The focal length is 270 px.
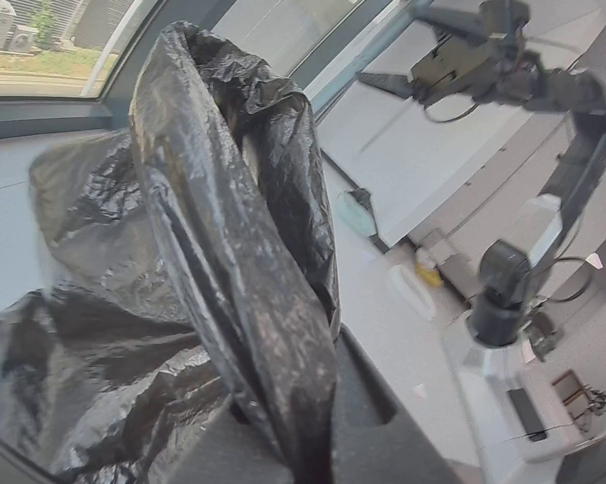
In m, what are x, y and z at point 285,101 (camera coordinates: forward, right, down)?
(0.104, -0.008, -0.059)

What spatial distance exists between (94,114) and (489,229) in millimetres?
3750

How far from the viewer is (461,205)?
3062mm

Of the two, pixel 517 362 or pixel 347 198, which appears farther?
pixel 347 198

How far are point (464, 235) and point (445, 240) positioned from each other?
27.5 cm

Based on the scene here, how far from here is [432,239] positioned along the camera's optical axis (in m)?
3.202

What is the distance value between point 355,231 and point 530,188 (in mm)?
2470

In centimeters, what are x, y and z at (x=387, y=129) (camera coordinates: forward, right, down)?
(245.7, 84.4, -109.0)

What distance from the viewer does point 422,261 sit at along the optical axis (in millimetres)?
2900

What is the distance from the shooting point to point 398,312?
1.573 metres

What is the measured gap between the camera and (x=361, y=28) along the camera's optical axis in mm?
1536

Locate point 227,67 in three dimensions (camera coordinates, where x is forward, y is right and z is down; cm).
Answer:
(10.7, -3.6, -8.0)

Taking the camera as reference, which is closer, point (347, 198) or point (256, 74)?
point (256, 74)

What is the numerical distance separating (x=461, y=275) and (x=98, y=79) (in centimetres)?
369.6

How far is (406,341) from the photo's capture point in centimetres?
137.5

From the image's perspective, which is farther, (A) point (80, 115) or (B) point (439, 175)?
(B) point (439, 175)

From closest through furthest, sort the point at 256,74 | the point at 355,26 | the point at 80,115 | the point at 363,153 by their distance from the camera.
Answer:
the point at 256,74 → the point at 80,115 → the point at 355,26 → the point at 363,153

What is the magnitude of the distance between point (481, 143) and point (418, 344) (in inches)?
62.63

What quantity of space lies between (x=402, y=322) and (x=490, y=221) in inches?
92.03

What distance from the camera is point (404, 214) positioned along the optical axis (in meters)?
2.154

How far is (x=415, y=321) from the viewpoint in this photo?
1.681 meters

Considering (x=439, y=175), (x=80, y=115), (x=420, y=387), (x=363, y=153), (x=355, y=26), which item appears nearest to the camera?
(x=80, y=115)

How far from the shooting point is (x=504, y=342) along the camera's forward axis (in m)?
0.365
